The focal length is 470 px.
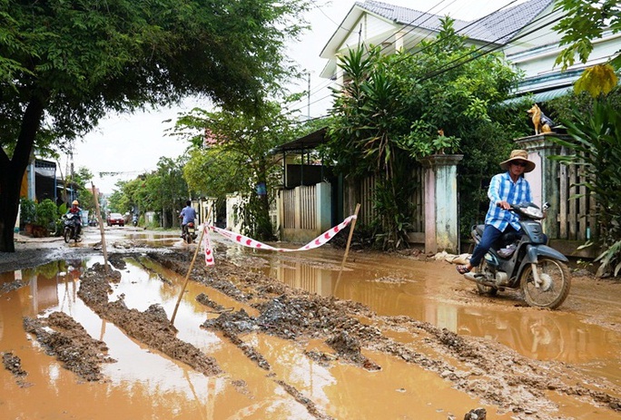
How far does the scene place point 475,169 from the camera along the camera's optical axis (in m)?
10.9

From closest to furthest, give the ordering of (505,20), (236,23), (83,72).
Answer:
(83,72) → (236,23) → (505,20)

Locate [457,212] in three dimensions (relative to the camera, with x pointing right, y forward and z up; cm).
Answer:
(321, 1039, -6)

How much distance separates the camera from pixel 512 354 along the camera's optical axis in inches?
145

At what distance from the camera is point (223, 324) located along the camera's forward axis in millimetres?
4508

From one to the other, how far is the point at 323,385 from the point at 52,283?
625cm

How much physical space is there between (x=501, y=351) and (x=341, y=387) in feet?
4.95

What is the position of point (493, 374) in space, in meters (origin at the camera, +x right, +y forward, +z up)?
(1.24, 3.21, -1.11)

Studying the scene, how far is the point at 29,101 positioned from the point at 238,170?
8062mm

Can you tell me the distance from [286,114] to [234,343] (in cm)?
1447

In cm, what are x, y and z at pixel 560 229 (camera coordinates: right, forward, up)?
(421, 798, -32)

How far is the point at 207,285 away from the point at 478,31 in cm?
1998

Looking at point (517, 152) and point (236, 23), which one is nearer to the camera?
point (517, 152)

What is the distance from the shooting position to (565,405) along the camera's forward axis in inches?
106

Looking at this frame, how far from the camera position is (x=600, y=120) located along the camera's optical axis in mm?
6926

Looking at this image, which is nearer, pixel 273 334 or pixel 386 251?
pixel 273 334

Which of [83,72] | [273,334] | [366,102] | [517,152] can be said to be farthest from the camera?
[366,102]

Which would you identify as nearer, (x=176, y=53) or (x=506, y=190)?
(x=506, y=190)

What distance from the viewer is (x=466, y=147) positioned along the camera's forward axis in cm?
1111

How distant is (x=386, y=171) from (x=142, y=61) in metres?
6.16

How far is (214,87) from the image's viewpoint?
11.9m

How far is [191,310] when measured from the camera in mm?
5363

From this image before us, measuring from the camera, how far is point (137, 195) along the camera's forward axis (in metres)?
52.5
